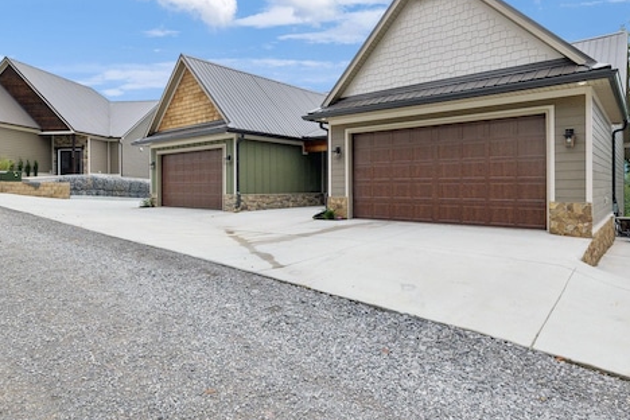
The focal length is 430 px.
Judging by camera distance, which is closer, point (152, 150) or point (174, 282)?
point (174, 282)

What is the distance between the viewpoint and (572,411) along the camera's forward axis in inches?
104

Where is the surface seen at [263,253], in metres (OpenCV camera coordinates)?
(-0.82, 0.68, 6.78)

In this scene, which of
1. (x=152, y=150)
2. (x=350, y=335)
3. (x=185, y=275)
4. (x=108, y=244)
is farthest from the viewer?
(x=152, y=150)

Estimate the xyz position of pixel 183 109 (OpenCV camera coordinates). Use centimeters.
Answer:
(-502, -385, 1615)

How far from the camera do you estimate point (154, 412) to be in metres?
2.50

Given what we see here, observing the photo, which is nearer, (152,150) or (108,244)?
(108,244)

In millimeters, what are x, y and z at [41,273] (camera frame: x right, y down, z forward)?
(-3400, 784, 5340)

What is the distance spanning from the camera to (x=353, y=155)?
11.5m

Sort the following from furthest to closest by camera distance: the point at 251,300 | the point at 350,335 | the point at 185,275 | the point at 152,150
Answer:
the point at 152,150 > the point at 185,275 > the point at 251,300 > the point at 350,335

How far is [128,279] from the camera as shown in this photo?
524cm

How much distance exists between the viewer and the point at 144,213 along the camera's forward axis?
13688mm

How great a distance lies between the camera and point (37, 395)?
2684mm

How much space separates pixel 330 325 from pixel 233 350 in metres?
0.97

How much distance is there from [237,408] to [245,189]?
485 inches

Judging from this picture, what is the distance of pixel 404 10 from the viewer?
35.2 ft

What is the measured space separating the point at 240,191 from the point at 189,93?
4.63m

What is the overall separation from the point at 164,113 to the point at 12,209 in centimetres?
713

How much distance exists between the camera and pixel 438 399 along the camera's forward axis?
9.03ft

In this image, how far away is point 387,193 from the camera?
10910mm

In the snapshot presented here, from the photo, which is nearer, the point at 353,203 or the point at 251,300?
the point at 251,300

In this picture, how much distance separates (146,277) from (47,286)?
1037 mm

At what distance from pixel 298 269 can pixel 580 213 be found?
5.81 meters
